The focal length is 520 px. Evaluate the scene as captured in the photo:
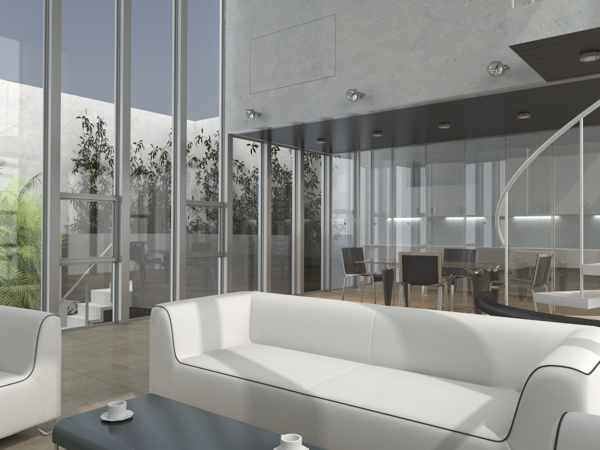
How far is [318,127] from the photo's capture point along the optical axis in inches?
298

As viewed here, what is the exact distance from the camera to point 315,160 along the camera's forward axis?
1000 cm

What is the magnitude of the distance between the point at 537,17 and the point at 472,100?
74.8 inches

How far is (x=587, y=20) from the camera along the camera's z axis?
3.87 metres

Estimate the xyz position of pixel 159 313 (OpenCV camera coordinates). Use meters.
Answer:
(-0.91, 0.58, 3.37)

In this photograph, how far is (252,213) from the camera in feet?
28.2

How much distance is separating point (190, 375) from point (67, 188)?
384 centimetres

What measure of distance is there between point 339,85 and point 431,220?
3224mm

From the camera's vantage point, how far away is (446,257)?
8.10 metres

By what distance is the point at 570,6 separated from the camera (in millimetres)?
3940

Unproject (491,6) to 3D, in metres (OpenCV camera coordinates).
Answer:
(2.05, -2.33, 5.55)

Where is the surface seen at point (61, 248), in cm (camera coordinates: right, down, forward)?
(-278, 27, 606)

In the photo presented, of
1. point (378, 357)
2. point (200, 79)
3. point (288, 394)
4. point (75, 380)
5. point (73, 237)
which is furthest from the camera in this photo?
point (200, 79)

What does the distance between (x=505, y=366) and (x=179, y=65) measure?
6.16 meters

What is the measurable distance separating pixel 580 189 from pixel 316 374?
1891 mm

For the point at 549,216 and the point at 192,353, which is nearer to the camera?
the point at 192,353

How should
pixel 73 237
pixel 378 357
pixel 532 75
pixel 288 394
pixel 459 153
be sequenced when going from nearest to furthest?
1. pixel 288 394
2. pixel 378 357
3. pixel 532 75
4. pixel 73 237
5. pixel 459 153

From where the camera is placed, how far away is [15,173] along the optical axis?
18.6ft

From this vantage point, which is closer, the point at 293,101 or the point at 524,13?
the point at 524,13

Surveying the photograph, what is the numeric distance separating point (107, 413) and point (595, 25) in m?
4.11

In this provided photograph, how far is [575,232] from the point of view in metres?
7.51

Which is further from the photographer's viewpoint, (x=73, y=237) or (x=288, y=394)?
(x=73, y=237)

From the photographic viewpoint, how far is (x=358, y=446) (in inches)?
95.8
